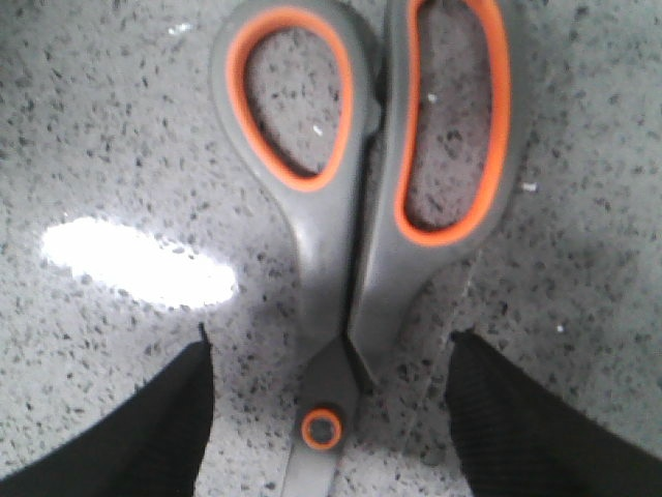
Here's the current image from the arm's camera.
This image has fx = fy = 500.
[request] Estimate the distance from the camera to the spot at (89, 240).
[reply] approx. 138 mm
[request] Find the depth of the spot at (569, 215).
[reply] approx. 136 mm
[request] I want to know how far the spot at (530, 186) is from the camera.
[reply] approx. 135 mm
